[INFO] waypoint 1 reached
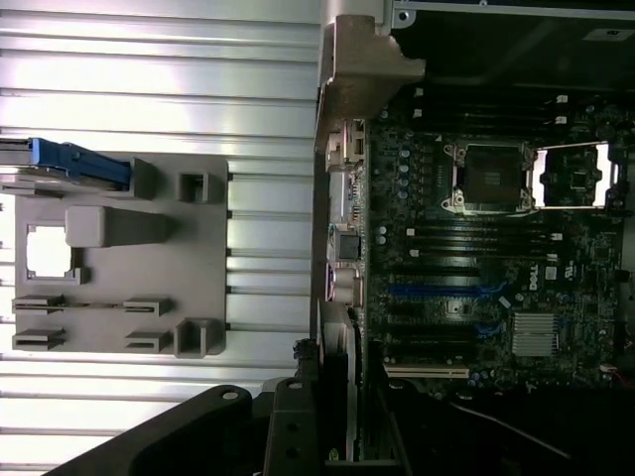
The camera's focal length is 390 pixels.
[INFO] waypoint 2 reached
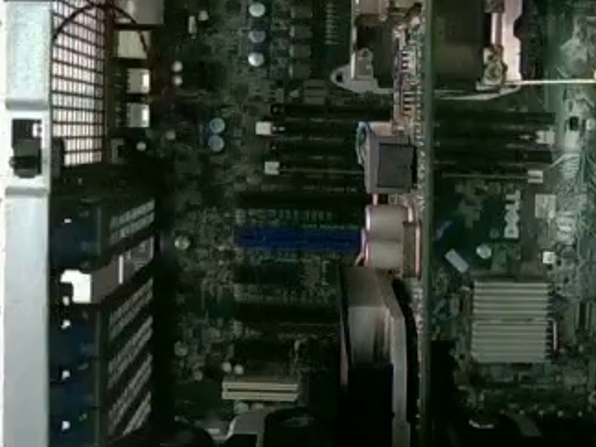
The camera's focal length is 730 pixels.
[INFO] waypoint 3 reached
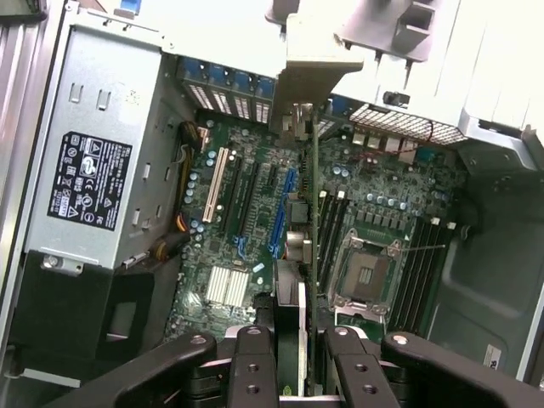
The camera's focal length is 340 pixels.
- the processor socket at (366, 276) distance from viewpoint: 0.400 m
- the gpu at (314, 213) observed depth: 0.127 m
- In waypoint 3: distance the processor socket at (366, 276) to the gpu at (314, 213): 0.301 m
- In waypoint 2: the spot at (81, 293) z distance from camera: 0.293 m
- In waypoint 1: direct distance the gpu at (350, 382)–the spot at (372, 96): 0.090 m
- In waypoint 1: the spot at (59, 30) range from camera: 0.403 m
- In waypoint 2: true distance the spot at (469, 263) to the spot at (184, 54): 0.192 m
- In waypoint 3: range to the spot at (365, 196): 0.395 m
